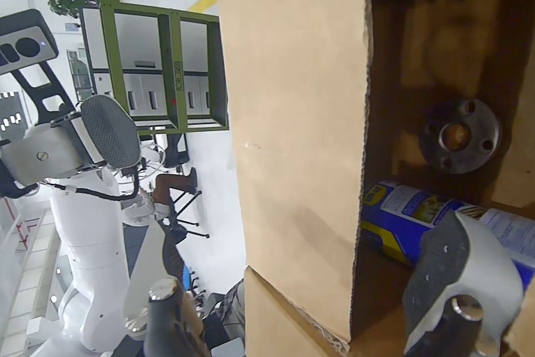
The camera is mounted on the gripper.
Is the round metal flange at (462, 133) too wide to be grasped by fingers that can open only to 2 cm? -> yes
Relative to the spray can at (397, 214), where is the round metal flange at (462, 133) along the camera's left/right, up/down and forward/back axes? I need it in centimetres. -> right: 4.4 cm / up: 5.9 cm / back: 1.4 cm
